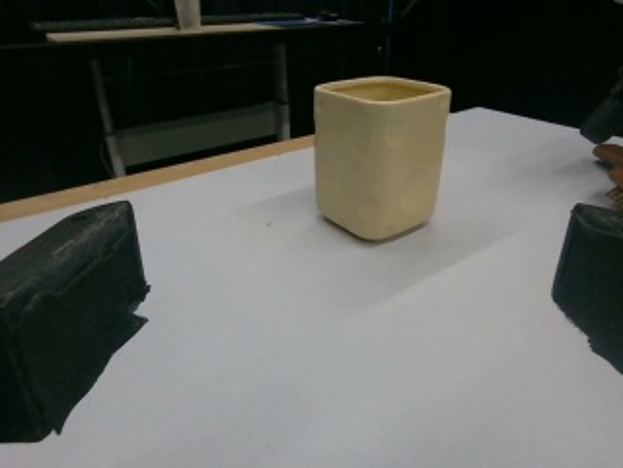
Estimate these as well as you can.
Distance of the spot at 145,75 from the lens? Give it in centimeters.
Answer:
186.4 cm.
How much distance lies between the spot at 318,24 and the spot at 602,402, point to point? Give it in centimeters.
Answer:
136.9 cm.
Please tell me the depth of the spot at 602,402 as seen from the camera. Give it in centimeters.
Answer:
20.1 cm.
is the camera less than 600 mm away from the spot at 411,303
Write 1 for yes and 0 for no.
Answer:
1
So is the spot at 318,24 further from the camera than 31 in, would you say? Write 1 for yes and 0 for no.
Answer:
1
